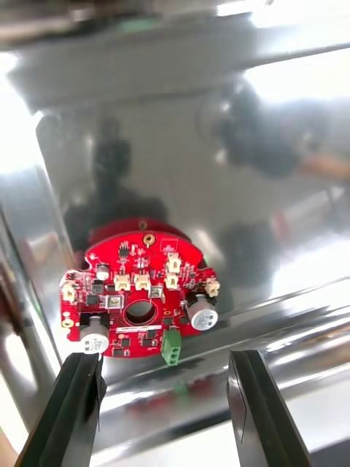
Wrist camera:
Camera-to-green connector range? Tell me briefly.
The depth of the green connector is 175 millimeters.
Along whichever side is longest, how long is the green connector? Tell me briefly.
Tip to tip, the green connector measures about 22 millimeters.
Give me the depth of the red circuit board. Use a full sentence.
The red circuit board has a depth from the camera of 156 millimeters.
